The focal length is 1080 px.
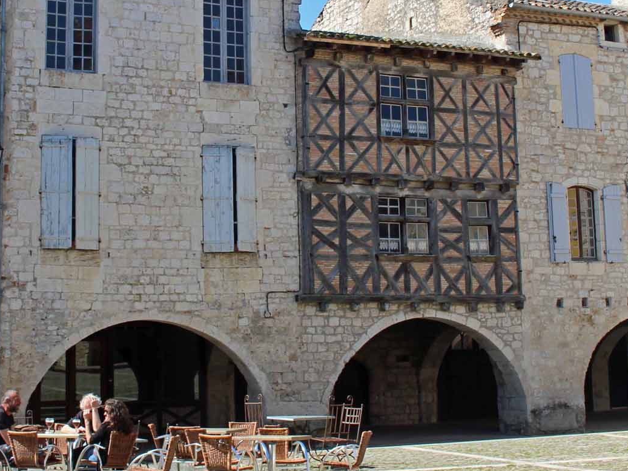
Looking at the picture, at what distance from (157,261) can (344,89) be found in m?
4.25

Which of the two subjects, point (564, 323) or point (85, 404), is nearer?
point (85, 404)

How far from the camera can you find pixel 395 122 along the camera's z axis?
17969mm

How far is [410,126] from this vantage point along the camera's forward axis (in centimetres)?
1810

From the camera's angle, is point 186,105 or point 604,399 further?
point 604,399

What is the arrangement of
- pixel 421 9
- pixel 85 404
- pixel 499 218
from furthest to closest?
pixel 421 9 → pixel 499 218 → pixel 85 404

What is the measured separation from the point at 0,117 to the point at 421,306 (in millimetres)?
7366

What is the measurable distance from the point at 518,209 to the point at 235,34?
19.0ft

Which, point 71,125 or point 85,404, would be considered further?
point 71,125

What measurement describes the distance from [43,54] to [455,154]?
7.07 meters

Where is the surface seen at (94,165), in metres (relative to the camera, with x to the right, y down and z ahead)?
(-3.24, -1.03, 15.71)

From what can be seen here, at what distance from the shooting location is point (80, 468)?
10147 millimetres

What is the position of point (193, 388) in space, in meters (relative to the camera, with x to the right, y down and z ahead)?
(-2.05, 2.58, 18.44)

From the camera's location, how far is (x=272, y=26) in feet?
56.2

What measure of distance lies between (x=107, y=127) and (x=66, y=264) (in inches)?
84.4

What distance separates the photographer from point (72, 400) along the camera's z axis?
17.5 m

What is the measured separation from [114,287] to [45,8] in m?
4.30

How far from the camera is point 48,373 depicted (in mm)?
17524

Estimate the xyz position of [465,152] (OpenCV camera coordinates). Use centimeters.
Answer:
(257, -143, 1844)

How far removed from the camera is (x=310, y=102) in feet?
56.7

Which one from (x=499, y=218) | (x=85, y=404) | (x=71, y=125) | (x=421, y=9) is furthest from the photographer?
(x=421, y=9)

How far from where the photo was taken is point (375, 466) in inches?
547

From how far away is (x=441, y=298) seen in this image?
17.9 metres
